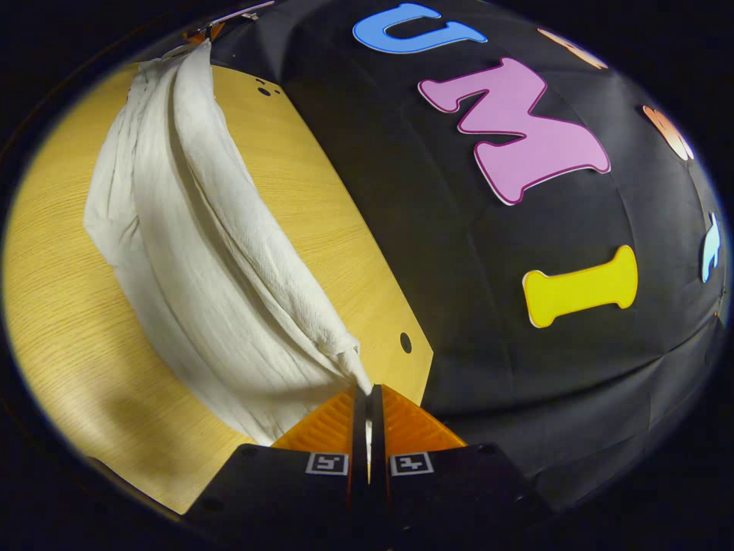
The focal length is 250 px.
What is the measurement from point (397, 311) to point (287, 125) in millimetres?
611

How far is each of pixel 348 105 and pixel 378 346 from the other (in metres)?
0.622

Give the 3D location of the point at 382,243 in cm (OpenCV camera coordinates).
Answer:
(3.9, -9.0, 60.5)

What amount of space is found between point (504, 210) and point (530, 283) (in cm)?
18.6

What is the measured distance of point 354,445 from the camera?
2.72 inches

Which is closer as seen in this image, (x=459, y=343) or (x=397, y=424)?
(x=397, y=424)

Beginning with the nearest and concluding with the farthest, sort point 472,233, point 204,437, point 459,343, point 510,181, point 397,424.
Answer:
point 397,424
point 204,437
point 510,181
point 472,233
point 459,343

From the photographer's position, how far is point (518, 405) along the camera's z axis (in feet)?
1.761

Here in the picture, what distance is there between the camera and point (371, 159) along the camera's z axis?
0.510 metres

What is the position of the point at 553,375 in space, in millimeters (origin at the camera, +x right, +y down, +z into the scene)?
(524, 312, 482)

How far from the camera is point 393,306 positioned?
0.561m

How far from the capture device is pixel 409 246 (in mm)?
566

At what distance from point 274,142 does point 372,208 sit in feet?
0.964

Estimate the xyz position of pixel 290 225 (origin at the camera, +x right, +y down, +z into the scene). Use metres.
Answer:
(-0.122, -0.092, 0.374)

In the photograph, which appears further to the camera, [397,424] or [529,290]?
[529,290]

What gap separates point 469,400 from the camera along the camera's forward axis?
2.101 ft

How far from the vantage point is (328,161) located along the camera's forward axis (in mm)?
597

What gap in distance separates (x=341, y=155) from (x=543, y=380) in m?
0.887

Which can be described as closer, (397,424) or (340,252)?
(397,424)

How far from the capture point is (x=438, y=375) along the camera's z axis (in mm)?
662

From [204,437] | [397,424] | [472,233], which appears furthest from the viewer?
[472,233]

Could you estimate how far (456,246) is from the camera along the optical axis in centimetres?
50.5

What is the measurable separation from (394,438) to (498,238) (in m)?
0.480
